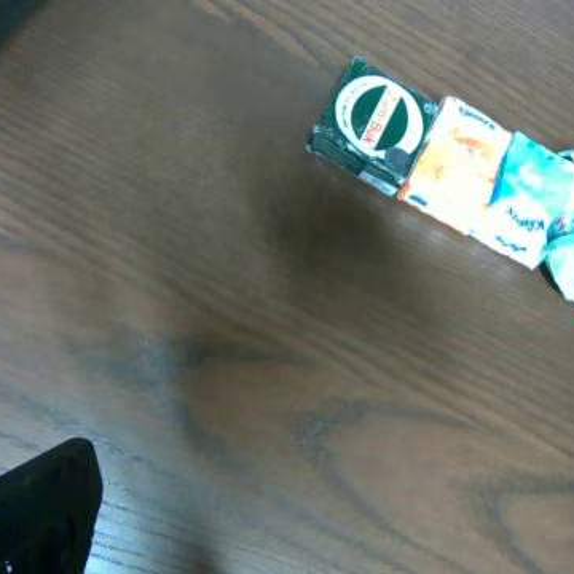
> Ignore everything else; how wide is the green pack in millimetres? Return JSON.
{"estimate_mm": 60}
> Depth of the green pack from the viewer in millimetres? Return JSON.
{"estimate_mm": 304}
